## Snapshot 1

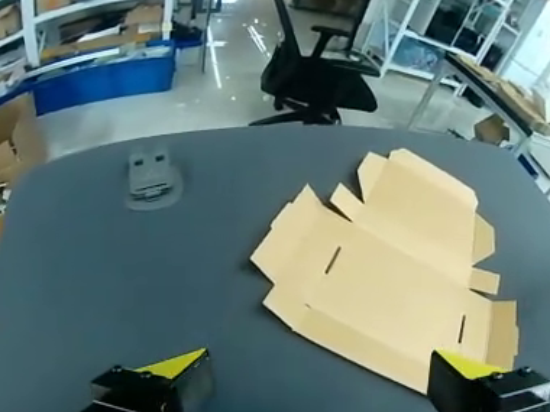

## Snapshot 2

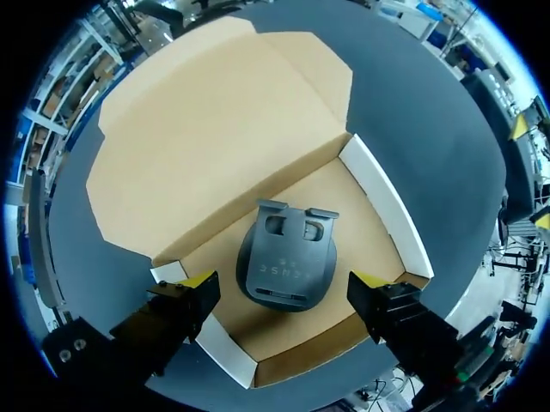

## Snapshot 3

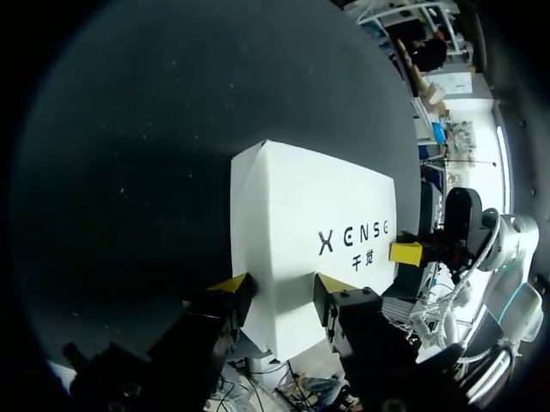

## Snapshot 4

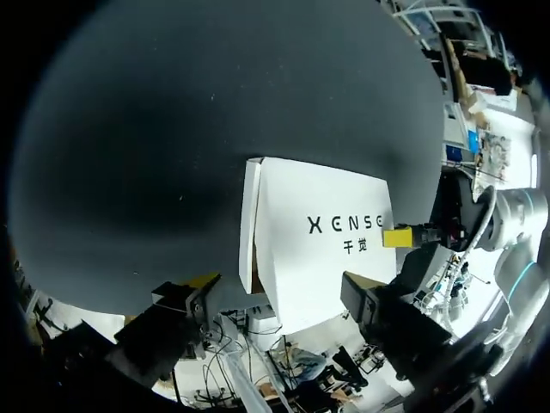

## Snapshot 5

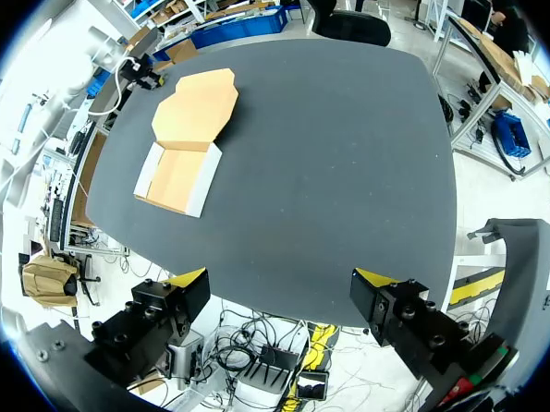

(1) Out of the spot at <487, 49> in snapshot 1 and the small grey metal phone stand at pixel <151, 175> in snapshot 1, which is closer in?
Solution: The small grey metal phone stand at pixel <151, 175> in snapshot 1.
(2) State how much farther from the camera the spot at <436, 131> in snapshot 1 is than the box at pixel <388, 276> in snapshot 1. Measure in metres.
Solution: Approx. 1.883 m.
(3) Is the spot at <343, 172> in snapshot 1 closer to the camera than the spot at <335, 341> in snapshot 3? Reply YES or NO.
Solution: NO.
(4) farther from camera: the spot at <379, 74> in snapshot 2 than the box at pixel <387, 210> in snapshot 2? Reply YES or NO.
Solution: YES.
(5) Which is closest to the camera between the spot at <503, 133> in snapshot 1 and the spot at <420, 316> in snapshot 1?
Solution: The spot at <420, 316> in snapshot 1.
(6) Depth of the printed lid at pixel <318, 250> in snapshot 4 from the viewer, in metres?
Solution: Approx. 0.154 m.
